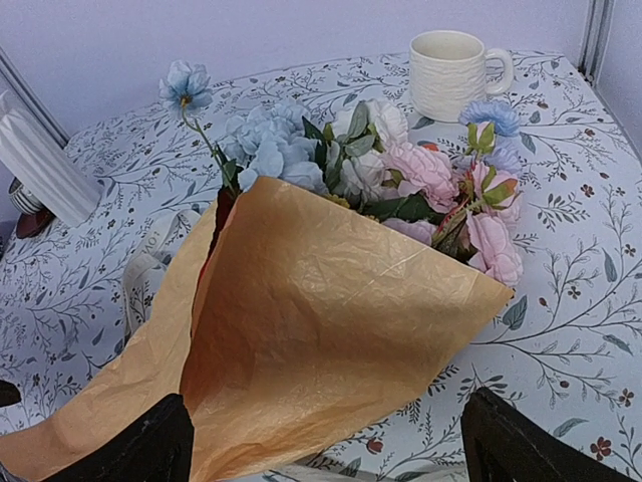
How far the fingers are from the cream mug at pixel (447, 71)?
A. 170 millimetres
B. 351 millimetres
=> B.
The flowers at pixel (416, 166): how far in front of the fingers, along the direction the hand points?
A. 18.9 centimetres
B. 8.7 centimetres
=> A.
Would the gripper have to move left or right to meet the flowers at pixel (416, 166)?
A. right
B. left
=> A.
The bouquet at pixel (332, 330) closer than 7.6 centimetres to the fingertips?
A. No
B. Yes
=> A.
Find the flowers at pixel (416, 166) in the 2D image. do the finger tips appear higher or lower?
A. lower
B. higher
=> A.
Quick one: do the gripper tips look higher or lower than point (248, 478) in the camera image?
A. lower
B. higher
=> B.
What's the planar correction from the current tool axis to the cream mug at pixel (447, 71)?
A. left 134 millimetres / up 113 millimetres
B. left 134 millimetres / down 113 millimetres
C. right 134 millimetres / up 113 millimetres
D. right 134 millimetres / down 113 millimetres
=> C.
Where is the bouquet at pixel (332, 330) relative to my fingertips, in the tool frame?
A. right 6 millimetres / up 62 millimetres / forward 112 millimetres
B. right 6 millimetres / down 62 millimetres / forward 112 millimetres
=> B.
